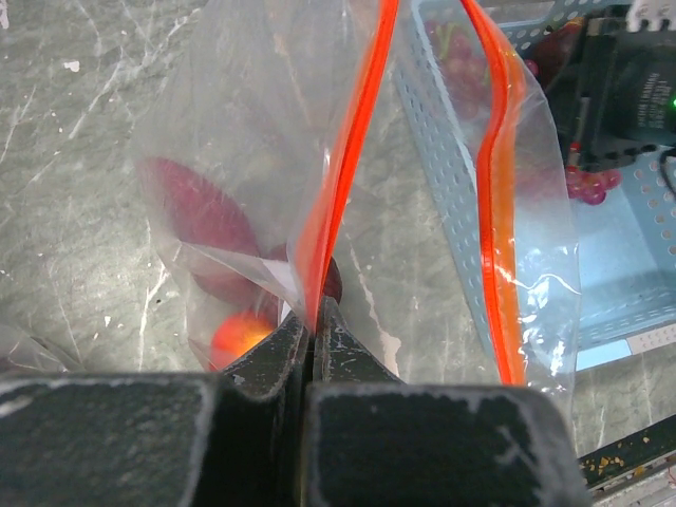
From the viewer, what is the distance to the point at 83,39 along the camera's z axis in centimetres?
35.6

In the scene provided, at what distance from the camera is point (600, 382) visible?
34.0 cm

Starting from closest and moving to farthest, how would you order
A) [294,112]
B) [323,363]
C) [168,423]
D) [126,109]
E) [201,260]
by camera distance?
[168,423], [323,363], [201,260], [126,109], [294,112]

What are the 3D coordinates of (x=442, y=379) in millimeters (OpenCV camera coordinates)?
(82, 96, 322)

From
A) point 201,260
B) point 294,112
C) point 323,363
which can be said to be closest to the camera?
point 323,363

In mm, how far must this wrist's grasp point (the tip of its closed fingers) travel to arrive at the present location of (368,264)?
191

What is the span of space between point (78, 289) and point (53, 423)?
0.318 metres

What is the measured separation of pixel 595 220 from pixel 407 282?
0.631 feet

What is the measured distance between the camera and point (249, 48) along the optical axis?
15.41 inches

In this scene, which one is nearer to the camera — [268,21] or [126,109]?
[126,109]

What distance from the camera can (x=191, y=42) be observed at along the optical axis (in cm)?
37.1

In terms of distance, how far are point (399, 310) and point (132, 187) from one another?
23.5 cm

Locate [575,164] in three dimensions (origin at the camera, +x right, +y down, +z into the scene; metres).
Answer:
(0.162, -0.063, 0.279)

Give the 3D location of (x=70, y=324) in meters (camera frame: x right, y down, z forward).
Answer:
(-0.192, 0.049, 0.295)

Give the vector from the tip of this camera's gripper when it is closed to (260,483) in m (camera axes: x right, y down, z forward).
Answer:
(-0.012, 0.014, -0.091)

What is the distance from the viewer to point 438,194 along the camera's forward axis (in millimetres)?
350

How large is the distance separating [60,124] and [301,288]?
0.315 metres

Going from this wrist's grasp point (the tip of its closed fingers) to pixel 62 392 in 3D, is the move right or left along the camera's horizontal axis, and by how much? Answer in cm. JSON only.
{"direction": "left", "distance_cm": 2.4}

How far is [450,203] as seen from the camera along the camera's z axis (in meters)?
0.333

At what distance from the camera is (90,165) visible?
1.074 feet

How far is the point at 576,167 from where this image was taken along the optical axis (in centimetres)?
28.1

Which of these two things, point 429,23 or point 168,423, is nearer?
point 168,423

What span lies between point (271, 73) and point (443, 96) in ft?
0.591

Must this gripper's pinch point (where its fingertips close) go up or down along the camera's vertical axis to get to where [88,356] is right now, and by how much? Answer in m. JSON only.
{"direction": "down", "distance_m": 0.052}

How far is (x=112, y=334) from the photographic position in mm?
297

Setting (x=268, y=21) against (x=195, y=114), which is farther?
(x=268, y=21)

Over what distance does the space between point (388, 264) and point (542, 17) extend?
0.258m
